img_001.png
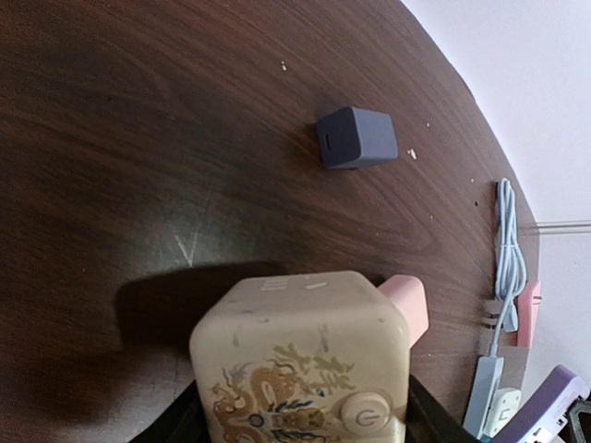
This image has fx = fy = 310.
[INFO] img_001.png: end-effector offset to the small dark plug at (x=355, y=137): 2.3cm to the right, 6.8cm up and 8.7cm forward
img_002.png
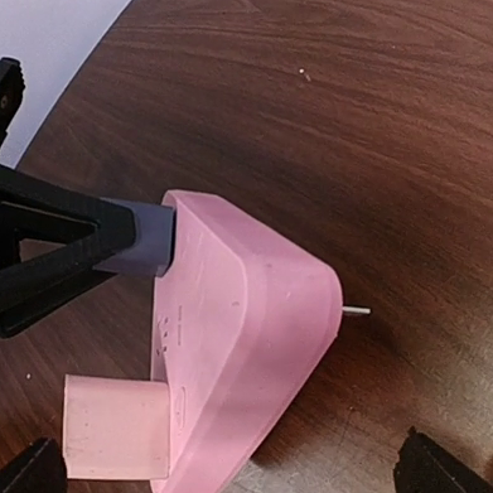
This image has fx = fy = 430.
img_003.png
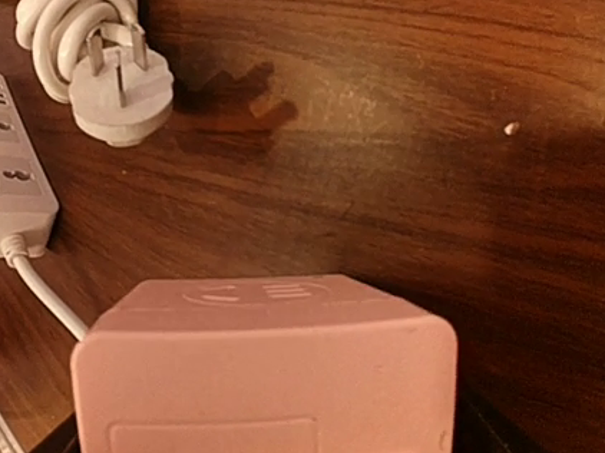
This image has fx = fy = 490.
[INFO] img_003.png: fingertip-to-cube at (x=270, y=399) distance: 3.4cm
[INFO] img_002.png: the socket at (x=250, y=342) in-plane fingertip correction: 0.5cm to the right and 1.6cm up
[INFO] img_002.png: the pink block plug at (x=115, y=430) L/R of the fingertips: left
